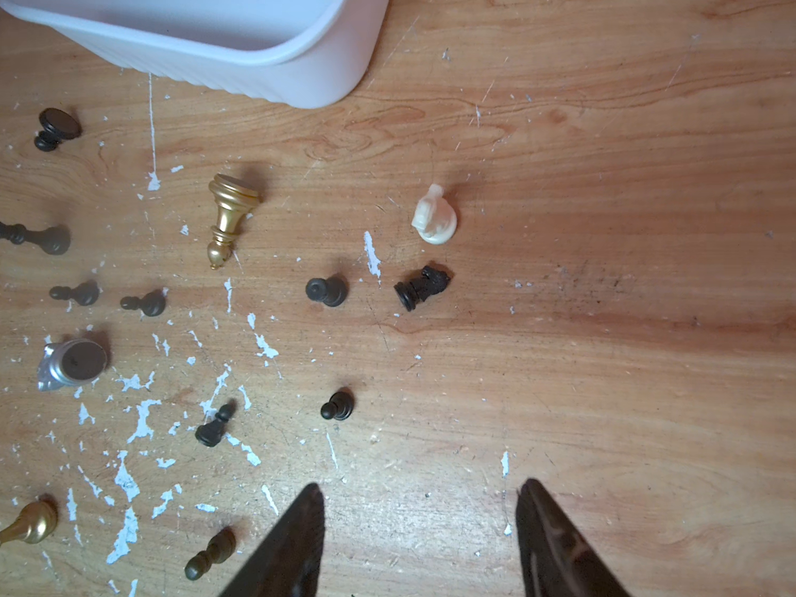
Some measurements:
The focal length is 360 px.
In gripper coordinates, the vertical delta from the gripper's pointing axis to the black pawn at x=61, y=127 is 7.5 cm up.
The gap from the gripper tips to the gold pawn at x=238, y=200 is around 20.1 cm.
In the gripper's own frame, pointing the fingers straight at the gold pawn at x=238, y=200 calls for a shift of 11.6 cm to the left and 3.9 cm up.
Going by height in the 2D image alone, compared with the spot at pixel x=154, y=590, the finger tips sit higher.
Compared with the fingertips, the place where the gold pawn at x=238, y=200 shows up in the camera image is higher.
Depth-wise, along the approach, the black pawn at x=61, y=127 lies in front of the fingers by 22.1 cm.
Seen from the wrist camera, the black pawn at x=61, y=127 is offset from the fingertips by 26.8 cm to the left.
